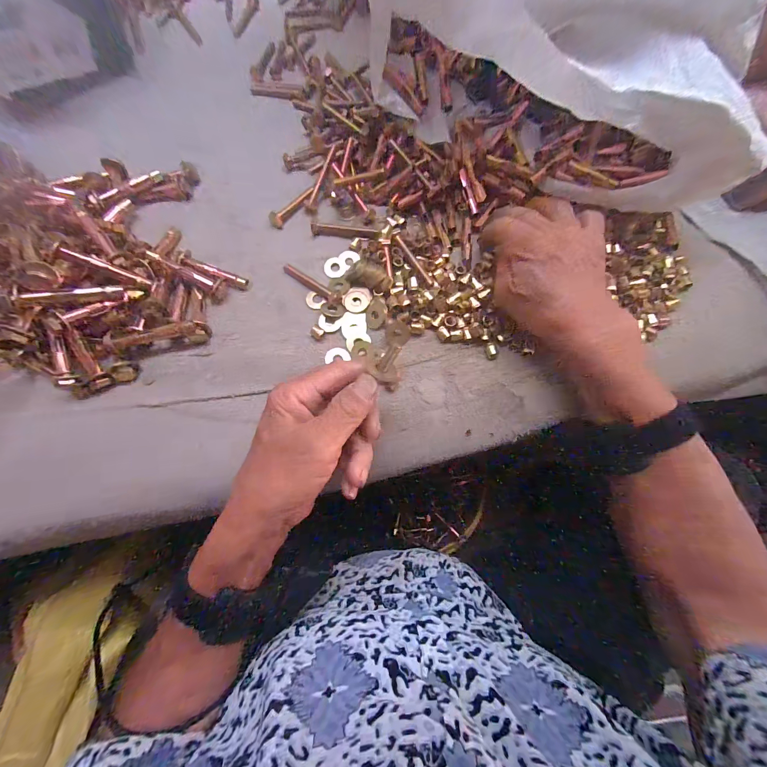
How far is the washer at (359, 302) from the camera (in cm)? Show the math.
Opposite edges: (342, 299), (372, 299)
Actual size ≈ 2.6 cm
Apparent size = 372 - 342 = 30 px
Focal length ≈ 320 px
Depth = focal length * actual size / apparent size = 320 * 2.6 / 30 = 27.7 cm
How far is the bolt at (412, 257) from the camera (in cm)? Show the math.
Opposite edges: (393, 232), (432, 286)
Actual size ≈ 6.0 cm
Apparent size = sqrt((432 - 393)^2 + (286 - 232)^2) = 67 px
Depth = focal length * actual size / apparent size = 320 * 6.0 / 67 = 28.7 cm
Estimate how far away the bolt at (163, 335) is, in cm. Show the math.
Opposite edges: (103, 341), (211, 330)
Actual size ≈ 8.6 cm
Apparent size = sqrt((211 - 103)^2 + (341 - 330)^2) = 109 px
Depth = focal length * actual size / apparent size = 320 * 8.6 / 109 = 25.2 cm
